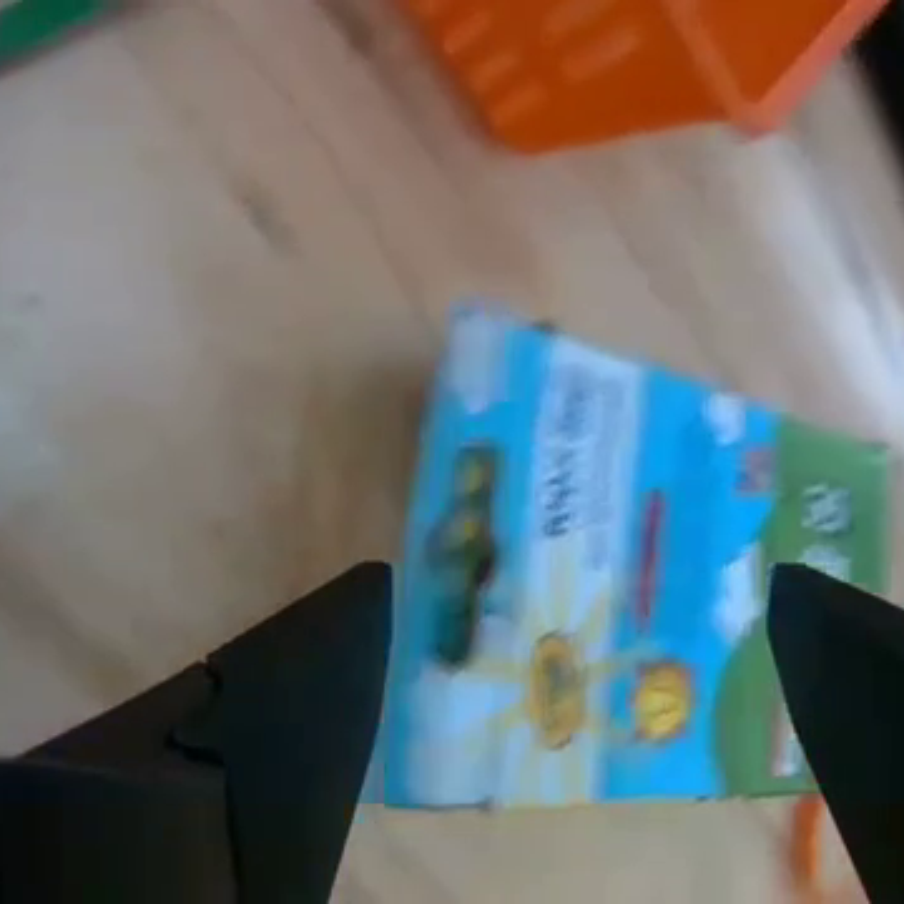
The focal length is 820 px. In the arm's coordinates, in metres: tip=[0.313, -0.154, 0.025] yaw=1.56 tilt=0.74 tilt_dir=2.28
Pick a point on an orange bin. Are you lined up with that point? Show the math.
Orange bin: pixel (636, 61)
Where the gripper would land if it went straight down: (519, 588)
Error right in the image ≈ 0.008 m
Error up in the image ≈ 0.077 m
Image right, in the arm's axes = (cos(yaw), sin(yaw)) = (cos(1.56), sin(1.56)) = (0.011, 1.000)
Image up, in the arm's axes = (-sin(yaw), cos(yaw)) = (-1.000, 0.011)
Move = error right · image right + error up · image up = 0.008 · (0.011, 1.000) + 0.077 · (-1.000, 0.011) = (-0.077, 0.009) m
Goal = tip + move = (0.313, -0.154) + (-0.077, 0.009) = (0.236, -0.145) m
Length of the move = √((-0.077)² + 0.009²) = 0.078 m
Lined up (within 0.02 m)? 0.078 ≥ 0.02, so no
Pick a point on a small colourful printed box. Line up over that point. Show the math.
Small colourful printed box: pixel (611, 566)
Where the gripper would land if it went straight down: (519, 588)
Error right in the image ≈ 0.019 m
Error up in the image ≈ 0.003 m
Image right, in the arm's axes = (cos(yaw), sin(yaw)) = (cos(1.56), sin(1.56)) = (0.011, 1.000)
Image up, in the arm's axes = (-sin(yaw), cos(yaw)) = (-1.000, 0.011)
Move = error right · image right + error up · image up = 0.019 · (0.011, 1.000) + 0.003 · (-1.000, 0.011) = (-0.003, 0.019) m
Goal = tip + move = (0.313, -0.154) + (-0.003, 0.019) = (0.310, -0.135) m
Length of the move = √((-0.003)² + 0.019²) = 0.019 m
Lined up already (within 0.02 m)? 0.019 < 0.02, so yes
